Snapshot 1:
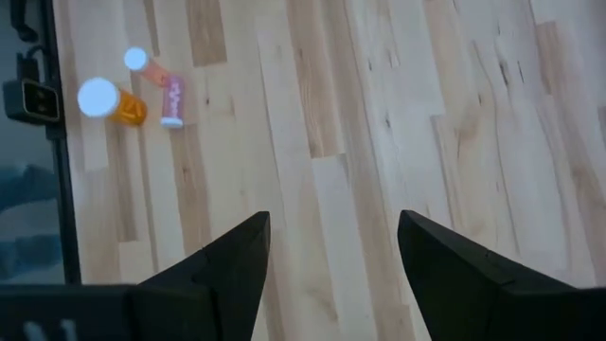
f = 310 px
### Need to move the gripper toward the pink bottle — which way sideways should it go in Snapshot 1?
left

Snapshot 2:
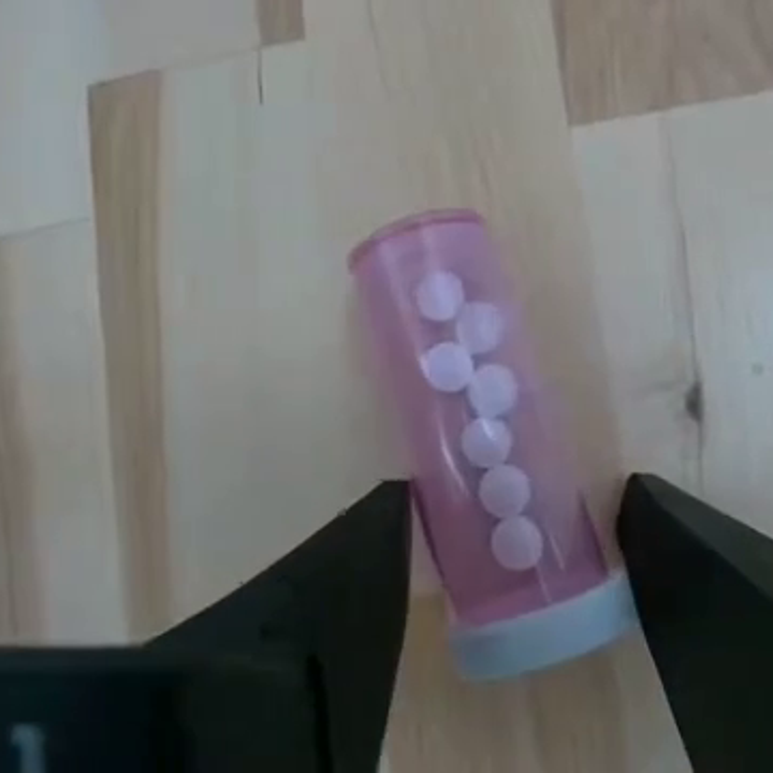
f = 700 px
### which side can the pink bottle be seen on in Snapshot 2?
right

